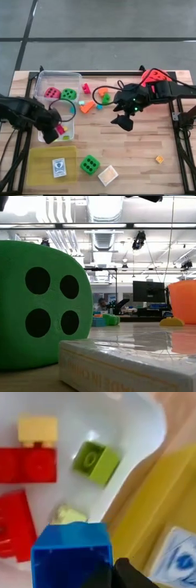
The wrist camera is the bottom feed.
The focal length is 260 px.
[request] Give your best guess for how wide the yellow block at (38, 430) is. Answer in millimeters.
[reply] 21 mm.
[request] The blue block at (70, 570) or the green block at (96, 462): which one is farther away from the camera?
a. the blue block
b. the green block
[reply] b. the green block
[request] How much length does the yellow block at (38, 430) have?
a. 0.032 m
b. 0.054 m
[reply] a. 0.032 m
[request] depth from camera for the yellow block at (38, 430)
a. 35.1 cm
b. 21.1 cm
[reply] b. 21.1 cm
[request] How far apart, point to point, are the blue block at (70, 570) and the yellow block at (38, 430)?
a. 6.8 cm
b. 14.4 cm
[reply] b. 14.4 cm
